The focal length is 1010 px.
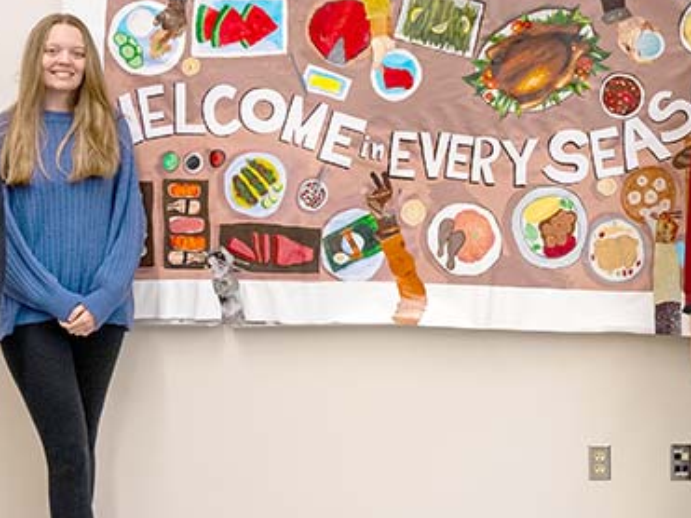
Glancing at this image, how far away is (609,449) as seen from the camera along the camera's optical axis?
8.82ft

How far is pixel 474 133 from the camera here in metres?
2.68

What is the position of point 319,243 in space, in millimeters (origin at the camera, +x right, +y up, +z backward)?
(-67, 42, -2705)

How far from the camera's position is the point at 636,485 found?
268cm

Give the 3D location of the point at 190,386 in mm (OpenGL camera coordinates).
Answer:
(-413, -344, -2783)

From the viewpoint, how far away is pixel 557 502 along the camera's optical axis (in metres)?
2.70

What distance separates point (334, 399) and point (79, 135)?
0.95 metres

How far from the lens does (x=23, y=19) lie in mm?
2792

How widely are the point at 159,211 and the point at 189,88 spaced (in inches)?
13.2

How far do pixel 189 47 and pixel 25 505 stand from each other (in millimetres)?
1311

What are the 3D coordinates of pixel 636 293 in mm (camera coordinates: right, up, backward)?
(770, -92, -2625)

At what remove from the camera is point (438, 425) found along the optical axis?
2.73 m

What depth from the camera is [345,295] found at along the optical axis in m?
2.70

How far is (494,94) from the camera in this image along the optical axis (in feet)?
8.77

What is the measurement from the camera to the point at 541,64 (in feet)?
8.73

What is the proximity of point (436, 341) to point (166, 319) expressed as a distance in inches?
28.3

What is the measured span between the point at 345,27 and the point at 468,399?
3.45 feet

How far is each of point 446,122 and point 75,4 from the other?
103 cm
